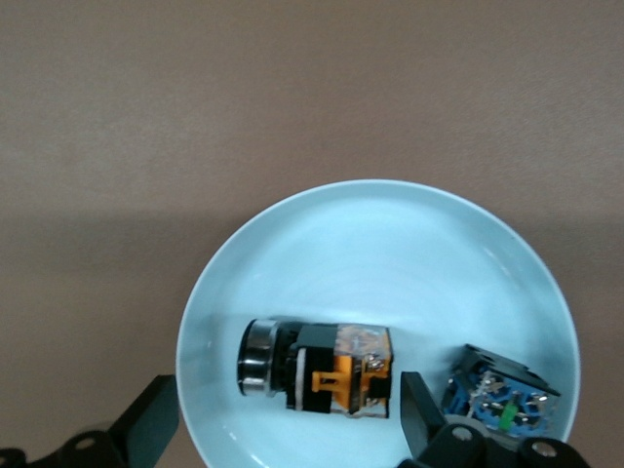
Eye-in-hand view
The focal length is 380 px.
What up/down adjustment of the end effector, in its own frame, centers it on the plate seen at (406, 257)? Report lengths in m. 0.051 m up.
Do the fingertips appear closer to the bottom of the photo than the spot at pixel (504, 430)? No.
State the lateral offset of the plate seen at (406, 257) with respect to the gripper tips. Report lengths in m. 0.054 m right.
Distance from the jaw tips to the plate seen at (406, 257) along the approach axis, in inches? 0.8 in.
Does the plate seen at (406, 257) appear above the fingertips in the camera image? Yes.
